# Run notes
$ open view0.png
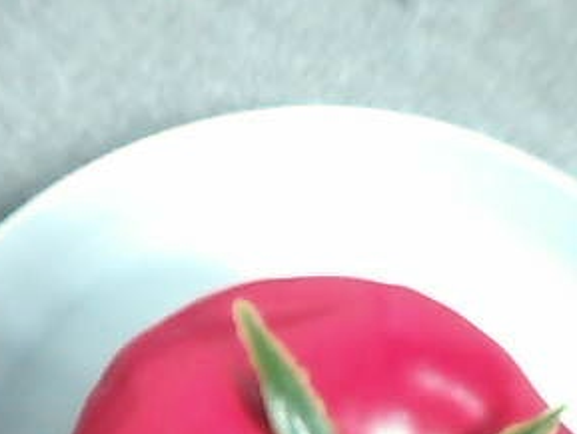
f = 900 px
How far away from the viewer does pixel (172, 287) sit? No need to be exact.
Roughly 19 cm

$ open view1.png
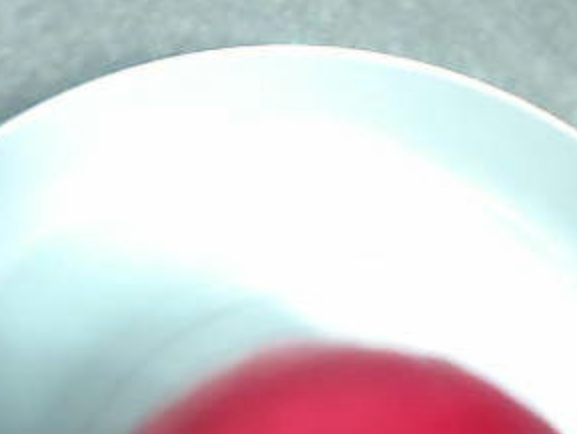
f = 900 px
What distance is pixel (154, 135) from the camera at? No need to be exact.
Roughly 17 cm

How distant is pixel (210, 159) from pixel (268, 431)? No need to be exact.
Roughly 8 cm

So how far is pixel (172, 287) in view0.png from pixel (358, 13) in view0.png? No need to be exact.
Roughly 9 cm

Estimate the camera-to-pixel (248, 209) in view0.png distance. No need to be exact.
Roughly 20 cm

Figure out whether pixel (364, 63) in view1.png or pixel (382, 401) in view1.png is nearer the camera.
Pixel (382, 401) in view1.png

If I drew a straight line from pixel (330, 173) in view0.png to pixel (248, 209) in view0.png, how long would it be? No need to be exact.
Roughly 2 cm

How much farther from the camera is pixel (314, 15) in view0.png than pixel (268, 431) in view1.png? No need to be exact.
13 cm

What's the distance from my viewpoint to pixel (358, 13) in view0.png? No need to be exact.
Roughly 23 cm

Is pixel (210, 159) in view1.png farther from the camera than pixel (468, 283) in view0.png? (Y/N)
N

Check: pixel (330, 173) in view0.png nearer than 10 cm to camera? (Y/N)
N

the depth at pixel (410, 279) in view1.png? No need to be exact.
Roughly 18 cm

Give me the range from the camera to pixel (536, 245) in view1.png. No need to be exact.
Roughly 19 cm

